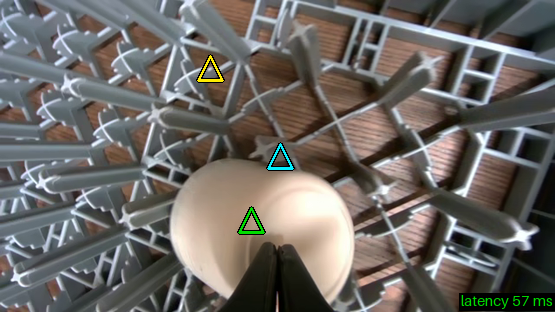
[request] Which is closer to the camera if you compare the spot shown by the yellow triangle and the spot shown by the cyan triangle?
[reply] the spot shown by the cyan triangle
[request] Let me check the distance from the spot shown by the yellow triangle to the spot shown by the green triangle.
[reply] 13.2 cm
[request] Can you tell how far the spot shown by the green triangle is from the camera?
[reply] 10.9 cm
